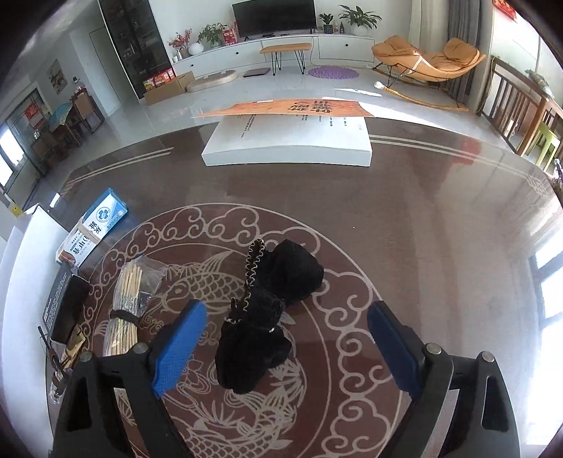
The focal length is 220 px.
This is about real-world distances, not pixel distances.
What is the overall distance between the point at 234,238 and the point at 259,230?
0.082 feet

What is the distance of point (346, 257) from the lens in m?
0.179

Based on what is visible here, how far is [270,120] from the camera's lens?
27.0 cm

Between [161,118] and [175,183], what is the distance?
2252mm

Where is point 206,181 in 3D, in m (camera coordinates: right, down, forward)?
(-0.094, -0.060, 0.259)

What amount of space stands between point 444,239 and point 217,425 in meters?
0.263

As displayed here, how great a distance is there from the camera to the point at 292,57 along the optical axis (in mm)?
1882

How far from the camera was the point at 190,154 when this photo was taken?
11.94 inches

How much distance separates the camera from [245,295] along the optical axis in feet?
0.453

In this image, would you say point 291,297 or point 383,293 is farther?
point 383,293

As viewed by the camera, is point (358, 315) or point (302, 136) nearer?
point (358, 315)

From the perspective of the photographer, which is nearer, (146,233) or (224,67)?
(146,233)

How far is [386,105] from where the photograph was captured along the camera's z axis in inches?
53.36

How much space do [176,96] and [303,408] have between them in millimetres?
3028

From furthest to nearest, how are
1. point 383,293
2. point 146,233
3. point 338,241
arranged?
point 146,233 > point 338,241 > point 383,293

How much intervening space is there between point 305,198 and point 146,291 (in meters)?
0.185

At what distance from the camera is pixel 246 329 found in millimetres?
120

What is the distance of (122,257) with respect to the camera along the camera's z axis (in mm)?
217

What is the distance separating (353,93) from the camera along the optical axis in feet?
4.824

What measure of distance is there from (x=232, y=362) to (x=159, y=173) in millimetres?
293

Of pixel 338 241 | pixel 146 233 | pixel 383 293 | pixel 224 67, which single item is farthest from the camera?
pixel 224 67

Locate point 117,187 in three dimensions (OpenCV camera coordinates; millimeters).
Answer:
(-292, -79, 304)

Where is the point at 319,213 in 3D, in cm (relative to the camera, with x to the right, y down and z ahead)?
(3.7, -1.5, 20.8)
